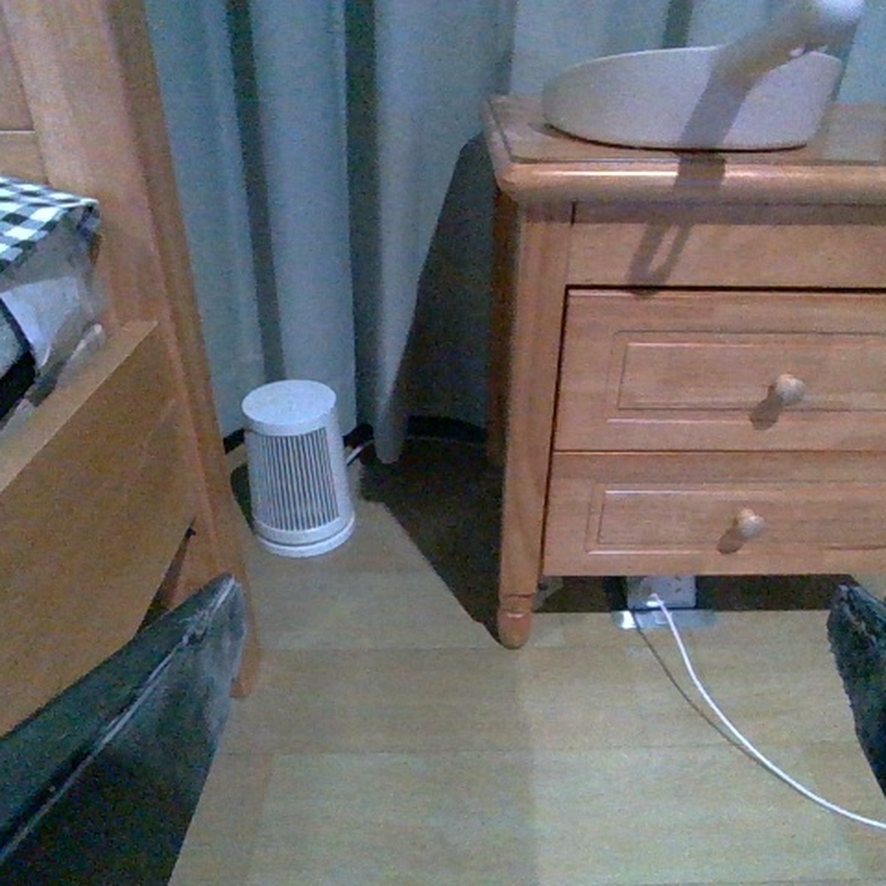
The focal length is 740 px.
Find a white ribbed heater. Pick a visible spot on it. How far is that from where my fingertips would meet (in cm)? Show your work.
Where the fingertips would meet: at (533, 608), depth ≈ 10.2 cm
White ribbed heater: at (305, 517), depth ≈ 89.6 cm
Ahead = object depth - fingertip depth = 89.6 - 10.2 = 79.4 cm
Right of the fingertips ≈ -20.8 cm
Down from the fingertips ≈ 5.7 cm
Distance = √(ahead² + right² + down²) = √(79.4² + (-20.8)² + 5.7²) = 82.3 cm
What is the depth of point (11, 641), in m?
0.330
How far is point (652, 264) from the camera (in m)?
0.568
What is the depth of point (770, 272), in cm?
57.3
